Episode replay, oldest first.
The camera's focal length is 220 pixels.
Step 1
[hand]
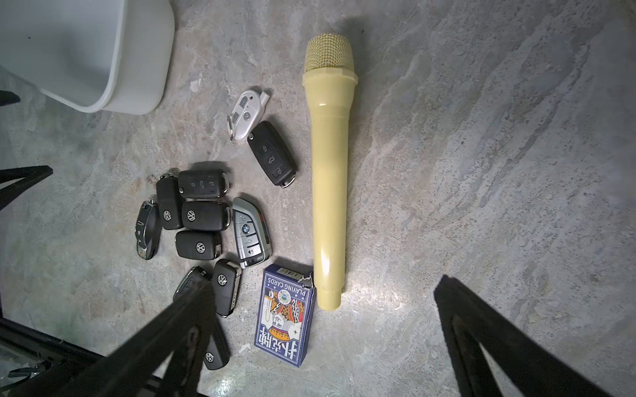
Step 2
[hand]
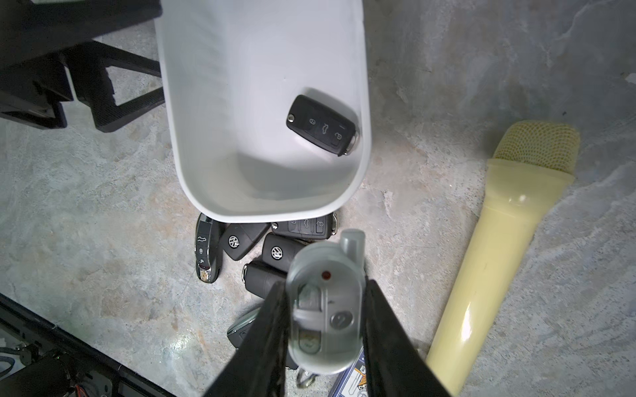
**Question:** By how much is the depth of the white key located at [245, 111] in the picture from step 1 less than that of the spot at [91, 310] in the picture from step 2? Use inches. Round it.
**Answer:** 2 inches

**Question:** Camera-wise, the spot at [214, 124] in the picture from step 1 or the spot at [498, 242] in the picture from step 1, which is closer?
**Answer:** the spot at [498, 242] in the picture from step 1

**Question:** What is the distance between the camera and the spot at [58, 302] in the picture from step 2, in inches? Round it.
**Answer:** 12 inches

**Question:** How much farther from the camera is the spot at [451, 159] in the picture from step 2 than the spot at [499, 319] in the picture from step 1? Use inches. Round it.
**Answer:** 5 inches

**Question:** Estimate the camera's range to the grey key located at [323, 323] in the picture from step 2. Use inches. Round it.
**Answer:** 3 inches

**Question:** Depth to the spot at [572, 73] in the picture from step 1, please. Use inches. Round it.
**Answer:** 7 inches

